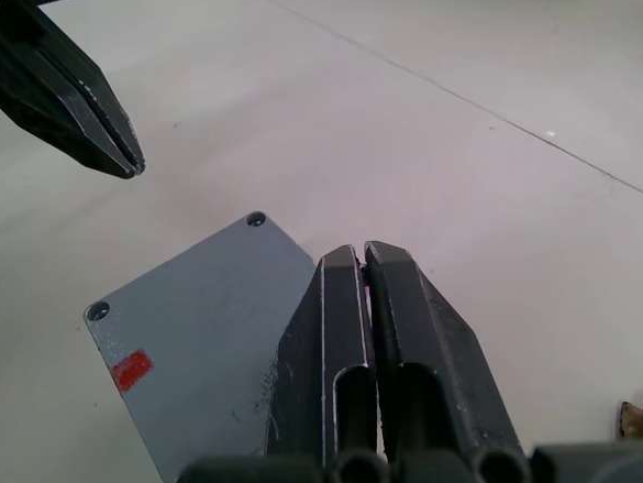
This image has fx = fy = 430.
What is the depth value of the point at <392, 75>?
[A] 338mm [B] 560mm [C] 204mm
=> [A] 338mm
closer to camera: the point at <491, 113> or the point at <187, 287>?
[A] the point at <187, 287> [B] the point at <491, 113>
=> [A] the point at <187, 287>
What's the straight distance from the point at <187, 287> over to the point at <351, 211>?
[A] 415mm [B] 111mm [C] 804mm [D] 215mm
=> [B] 111mm
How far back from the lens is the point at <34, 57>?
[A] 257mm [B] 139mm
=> [B] 139mm
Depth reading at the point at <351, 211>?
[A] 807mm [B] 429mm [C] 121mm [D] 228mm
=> [D] 228mm
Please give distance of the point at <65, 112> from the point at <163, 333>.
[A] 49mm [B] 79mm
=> [B] 79mm
